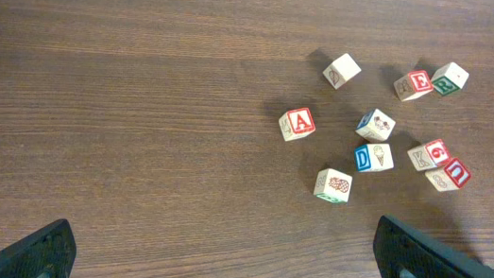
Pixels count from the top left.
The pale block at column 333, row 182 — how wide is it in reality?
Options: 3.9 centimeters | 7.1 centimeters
3.9 centimeters
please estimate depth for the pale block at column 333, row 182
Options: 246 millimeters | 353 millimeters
353 millimeters
